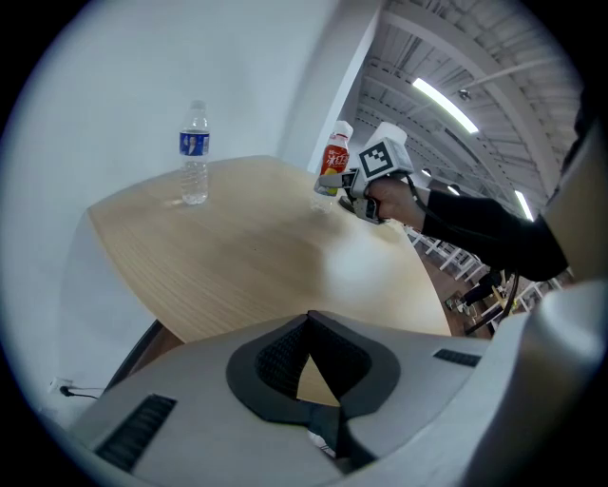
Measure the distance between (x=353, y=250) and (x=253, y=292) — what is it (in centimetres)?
28.2

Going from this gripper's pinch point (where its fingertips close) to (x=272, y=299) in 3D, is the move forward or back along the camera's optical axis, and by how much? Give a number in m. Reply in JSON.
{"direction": "forward", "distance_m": 0.093}

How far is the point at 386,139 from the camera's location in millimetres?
196

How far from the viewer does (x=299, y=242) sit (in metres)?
0.33

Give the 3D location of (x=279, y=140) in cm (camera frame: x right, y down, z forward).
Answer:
(-19.9, -78.2, 96.7)

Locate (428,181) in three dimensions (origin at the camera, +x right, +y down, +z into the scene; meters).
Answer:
(5.397, -2.623, 4.835)

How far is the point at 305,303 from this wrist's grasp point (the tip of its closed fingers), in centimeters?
11.7

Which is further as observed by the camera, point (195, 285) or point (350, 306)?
point (350, 306)

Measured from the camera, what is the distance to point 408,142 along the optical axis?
156.42 inches

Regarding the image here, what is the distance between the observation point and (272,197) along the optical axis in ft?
1.45

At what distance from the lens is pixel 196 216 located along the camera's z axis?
26.3cm

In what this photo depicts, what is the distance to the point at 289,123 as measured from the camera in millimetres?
939

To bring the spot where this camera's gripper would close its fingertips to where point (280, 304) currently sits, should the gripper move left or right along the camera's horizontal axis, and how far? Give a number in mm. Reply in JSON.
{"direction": "left", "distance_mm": 45}

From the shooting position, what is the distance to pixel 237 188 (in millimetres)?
409

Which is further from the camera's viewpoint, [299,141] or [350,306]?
[299,141]

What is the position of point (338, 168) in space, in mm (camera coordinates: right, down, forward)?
(87, -190, 348)

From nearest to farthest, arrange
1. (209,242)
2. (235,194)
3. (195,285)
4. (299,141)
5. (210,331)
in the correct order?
(210,331)
(195,285)
(209,242)
(235,194)
(299,141)

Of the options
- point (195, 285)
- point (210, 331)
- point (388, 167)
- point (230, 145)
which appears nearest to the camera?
point (210, 331)

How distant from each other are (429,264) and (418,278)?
3234 millimetres

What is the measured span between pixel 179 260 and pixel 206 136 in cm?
24.0

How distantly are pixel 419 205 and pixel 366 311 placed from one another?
0.692ft

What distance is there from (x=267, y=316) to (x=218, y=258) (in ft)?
0.41

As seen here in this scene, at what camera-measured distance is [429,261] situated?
2723 millimetres

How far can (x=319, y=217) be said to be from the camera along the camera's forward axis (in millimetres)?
452

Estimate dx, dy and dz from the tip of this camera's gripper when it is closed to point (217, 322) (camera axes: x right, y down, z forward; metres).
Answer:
(-0.119, 0.050, 0.039)

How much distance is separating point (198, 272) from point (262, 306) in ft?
0.37

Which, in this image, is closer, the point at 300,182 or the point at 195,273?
the point at 195,273
